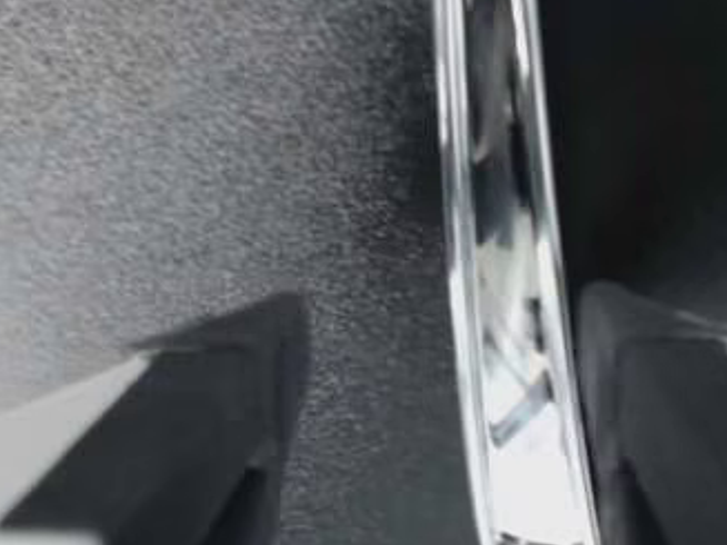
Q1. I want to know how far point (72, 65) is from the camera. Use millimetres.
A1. From the viewpoint of this photo, point (72, 65) is 161 mm away.

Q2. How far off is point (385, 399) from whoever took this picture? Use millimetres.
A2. The estimated depth of point (385, 399) from the camera is 173 mm.

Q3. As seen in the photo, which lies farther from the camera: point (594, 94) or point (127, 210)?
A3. Seen from the camera, of point (594, 94) and point (127, 210) the further one is point (127, 210).

